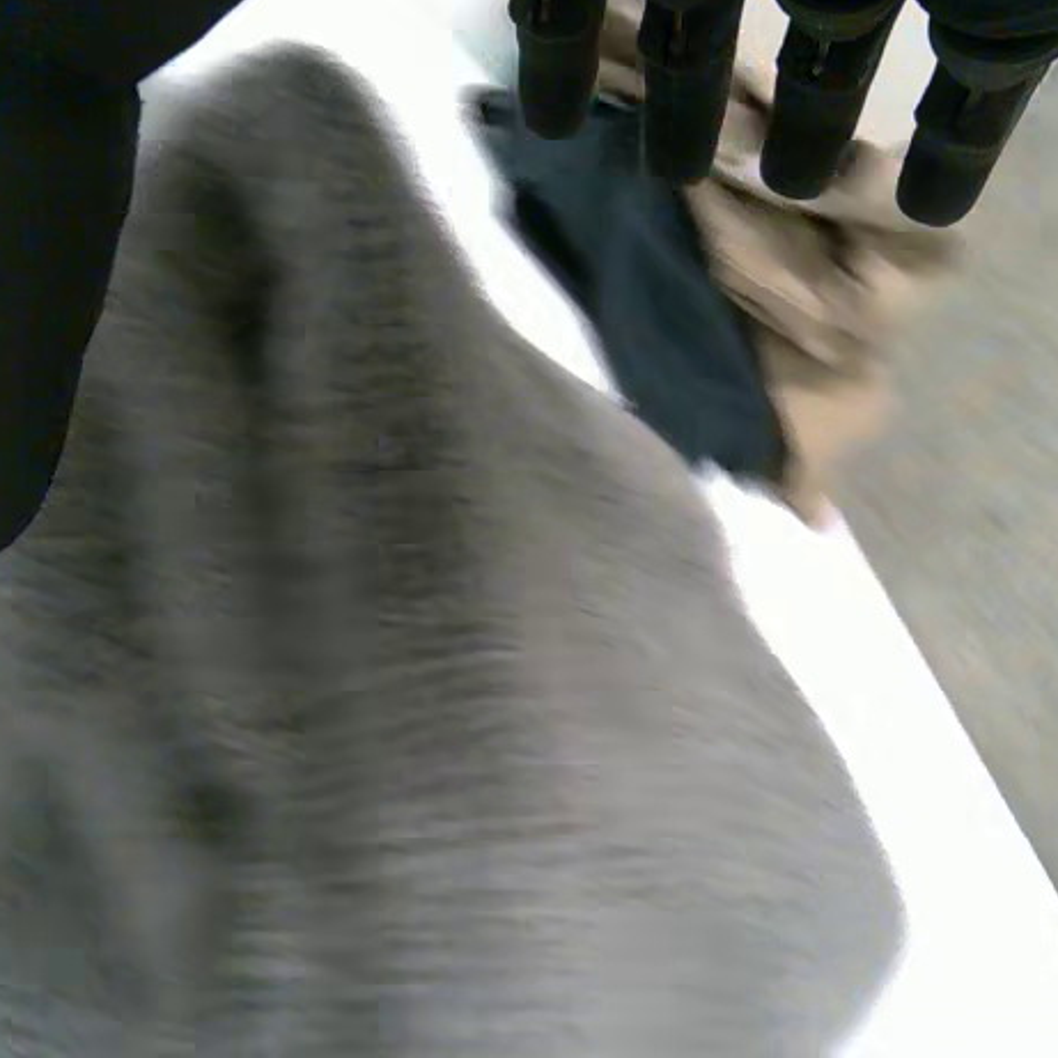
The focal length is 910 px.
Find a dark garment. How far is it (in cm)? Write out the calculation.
Position in the image: (609, 230)
Edges: (584, 310), (700, 246)
Span in pixels = √((700 − 584)² + (310 − 246)²) = 132 px
Actual span ≈ 6.9 cm
Depth = focal length × actual span / span in pixels = 910 × 6.9 / 132 = 47.6 cm
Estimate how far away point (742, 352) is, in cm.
47.5
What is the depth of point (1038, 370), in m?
0.707
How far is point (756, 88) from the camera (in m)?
0.508
